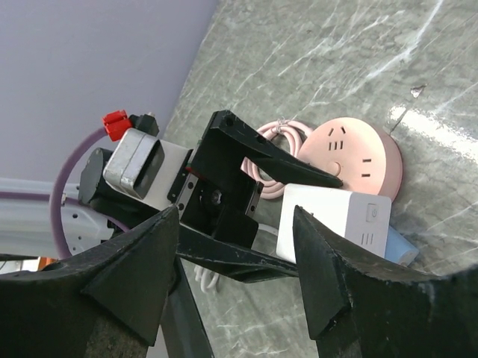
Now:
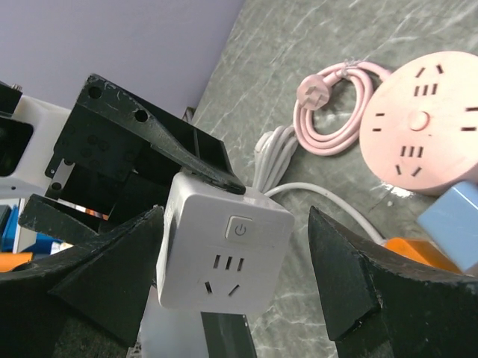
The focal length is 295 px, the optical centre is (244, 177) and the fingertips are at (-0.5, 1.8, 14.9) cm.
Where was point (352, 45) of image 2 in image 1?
[283, 106]
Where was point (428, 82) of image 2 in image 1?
[336, 139]
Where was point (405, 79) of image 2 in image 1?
[321, 137]
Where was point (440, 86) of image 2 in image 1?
[344, 142]
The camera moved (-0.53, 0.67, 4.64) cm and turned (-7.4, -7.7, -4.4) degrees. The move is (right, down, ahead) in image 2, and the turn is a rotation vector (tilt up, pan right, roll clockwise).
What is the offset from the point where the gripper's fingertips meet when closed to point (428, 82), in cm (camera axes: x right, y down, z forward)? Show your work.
Same point in image 1: (336, 139)
Lens distortion: small
Without the rotation = (336, 139) rotated by (7.4, 7.7, 4.4) degrees = (389, 106)
Parallax in x = 389 - 428 = -39 px
Pixels from centre = 389 - 244 = 145 px
Depth = (focal length * move right - pixels from centre * move ahead) / parallax = (295 * (-0.53) - 145 * 4.64) / (-39) = (-156.35 - 672.8) / (-39) = -829.15 / (-39) = 21.3 cm
Right of the camera ≈ 13.5 cm
Down from the camera ≈ -7.0 cm
Offset = (right, down, depth) - fingertips = (13.5, -7.0, 21.3) - (-0.5, 1.8, 14.9) = (14.0, -8.8, 6.4) cm
Would the fingertips close on that exact spot? no
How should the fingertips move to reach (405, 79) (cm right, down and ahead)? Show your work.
Same point in image 1: (321, 137)
Lens distortion: small
Without the rotation = (321, 137) rotated by (7.4, 7.7, 4.4) degrees = (372, 103)
Parallax in x = 372 - 405 = -33 px
Pixels from centre = 372 - 244 = 128 px
Depth = (focal length * move right - pixels from centre * move ahead) / parallax = (295 * (-0.53) - 128 * 4.64) / (-33) = (-156.35 - 593.92) / (-33) = -750.27 / (-33) = 22.7 cm
Right of the camera ≈ 12.6 cm
Down from the camera ≈ -7.7 cm
Offset = (right, down, depth) - fingertips = (12.6, -7.7, 22.7) - (-0.5, 1.8, 14.9) = (13.1, -9.5, 7.8) cm
Would the fingertips close on that exact spot? no
